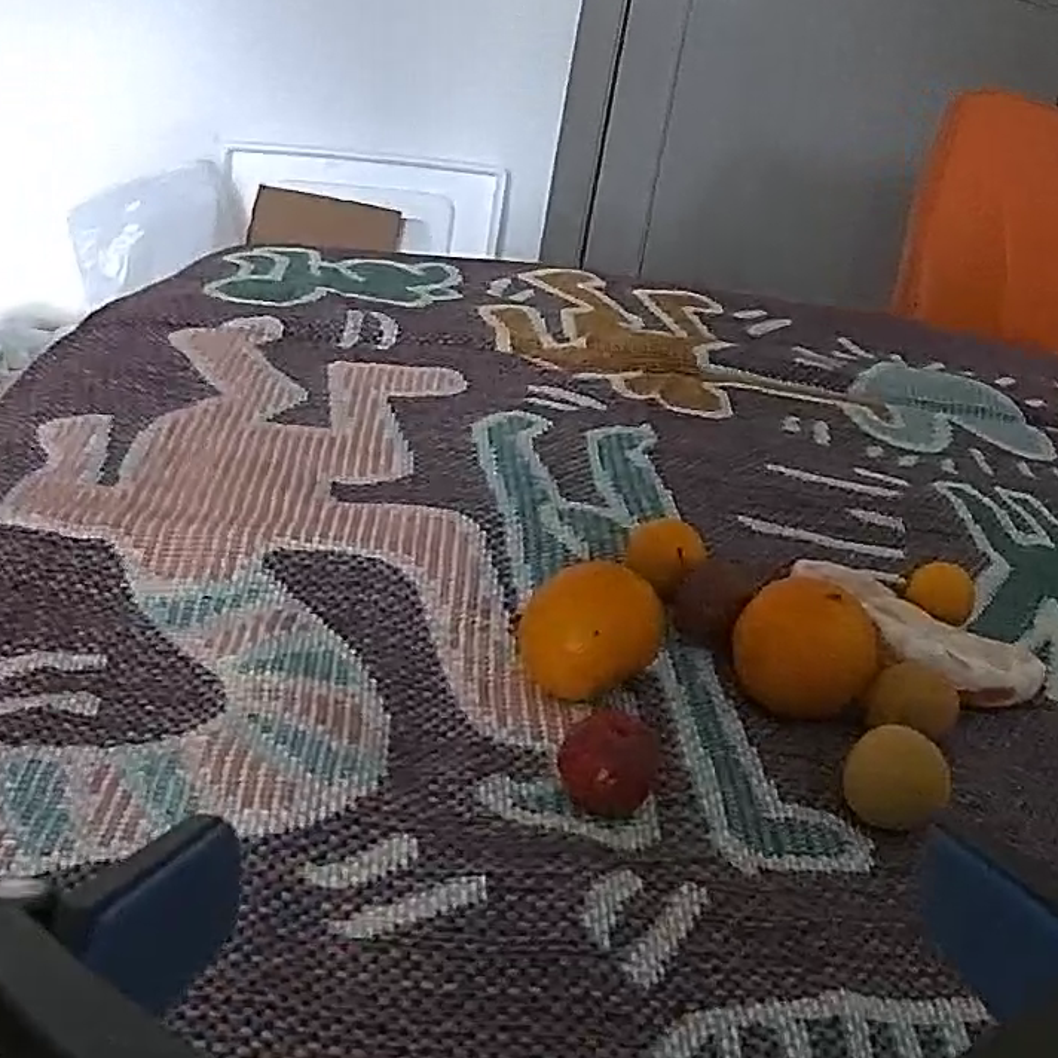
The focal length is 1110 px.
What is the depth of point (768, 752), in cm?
29.1
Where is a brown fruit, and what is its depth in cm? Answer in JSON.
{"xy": [913, 696], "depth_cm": 29.5}
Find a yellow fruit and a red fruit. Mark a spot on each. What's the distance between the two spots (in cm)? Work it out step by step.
Yellow fruit: at (592, 627), depth: about 28.4 cm
Red fruit: at (608, 755), depth: about 25.7 cm
Difference in the image plane: about 2.9 cm
Depth difference = 28.4 - 25.7 = 2.7 cm
Straight-line distance = sqrt(difference in the image plane^2 + depth difference^2) = sqrt(2.9^2 + 2.7^2) = 4.0 cm
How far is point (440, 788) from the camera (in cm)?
25.9
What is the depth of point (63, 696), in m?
0.26
